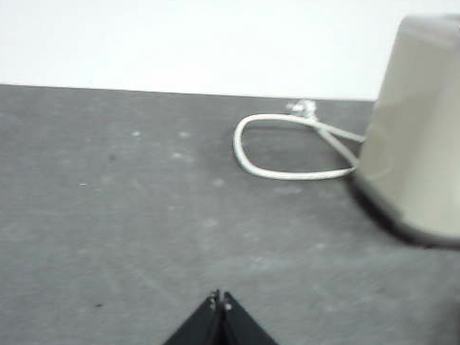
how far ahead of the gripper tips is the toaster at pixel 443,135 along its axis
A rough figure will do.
24 centimetres
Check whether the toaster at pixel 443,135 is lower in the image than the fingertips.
no
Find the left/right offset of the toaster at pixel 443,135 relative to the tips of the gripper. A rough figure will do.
right by 18 centimetres
